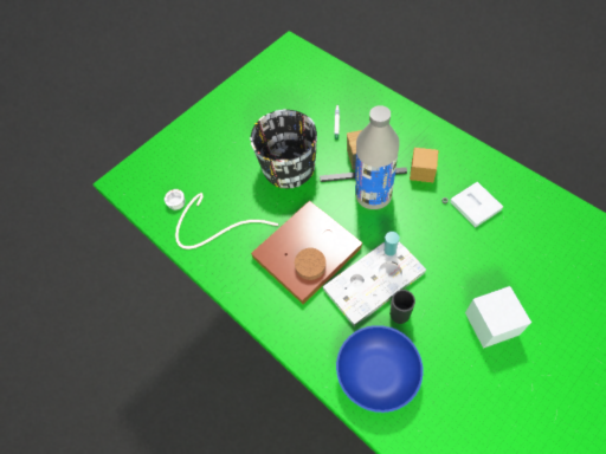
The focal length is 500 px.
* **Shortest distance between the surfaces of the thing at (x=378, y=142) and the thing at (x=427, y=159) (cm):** 4
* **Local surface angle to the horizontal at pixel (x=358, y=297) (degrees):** 0
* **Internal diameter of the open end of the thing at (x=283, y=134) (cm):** 11
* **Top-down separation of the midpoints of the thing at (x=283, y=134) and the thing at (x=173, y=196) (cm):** 22
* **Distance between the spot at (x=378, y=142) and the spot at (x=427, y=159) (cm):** 17
